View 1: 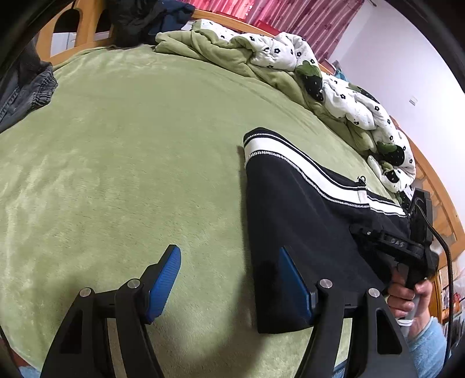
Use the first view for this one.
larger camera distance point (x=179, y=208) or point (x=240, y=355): point (x=179, y=208)
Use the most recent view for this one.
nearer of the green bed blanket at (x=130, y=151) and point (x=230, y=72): green bed blanket at (x=130, y=151)
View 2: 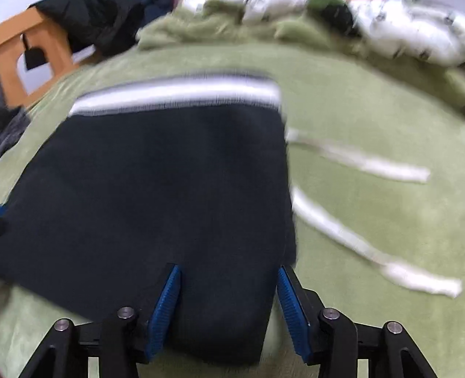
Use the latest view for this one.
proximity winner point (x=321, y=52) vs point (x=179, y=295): point (x=179, y=295)
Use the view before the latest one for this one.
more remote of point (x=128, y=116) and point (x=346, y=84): point (x=346, y=84)
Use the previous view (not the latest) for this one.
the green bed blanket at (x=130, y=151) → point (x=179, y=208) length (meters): 0.093
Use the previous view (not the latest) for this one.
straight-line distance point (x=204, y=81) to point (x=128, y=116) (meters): 0.282
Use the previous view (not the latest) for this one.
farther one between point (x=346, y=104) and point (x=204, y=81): point (x=346, y=104)
